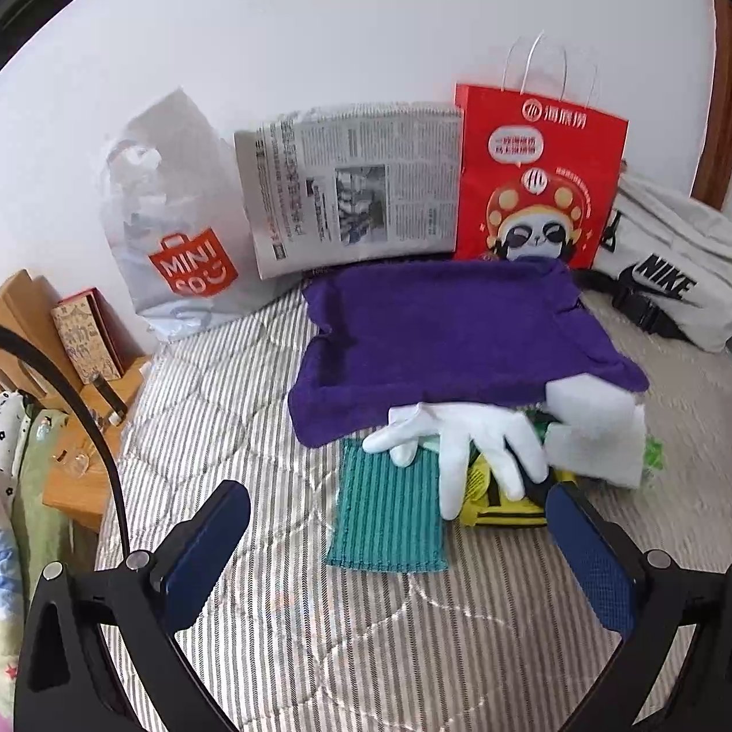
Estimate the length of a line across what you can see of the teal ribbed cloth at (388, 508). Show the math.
True span ≈ 8.4 cm
Opposite edges: (336, 502), (440, 515)
Span in pixels = √((440 - 336)² + (515 - 502)²) = 105 px
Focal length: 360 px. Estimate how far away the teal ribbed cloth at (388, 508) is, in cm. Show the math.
Depth = focal length × true span / span in pixels = 360 × 8.4 / 105 = 28.8 cm
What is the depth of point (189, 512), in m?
0.279
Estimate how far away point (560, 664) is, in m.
0.190
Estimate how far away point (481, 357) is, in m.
0.388
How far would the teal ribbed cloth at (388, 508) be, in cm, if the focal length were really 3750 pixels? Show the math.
Depth = focal length × true span / span in pixels = 3750 × 8.4 / 105 = 300.0 cm
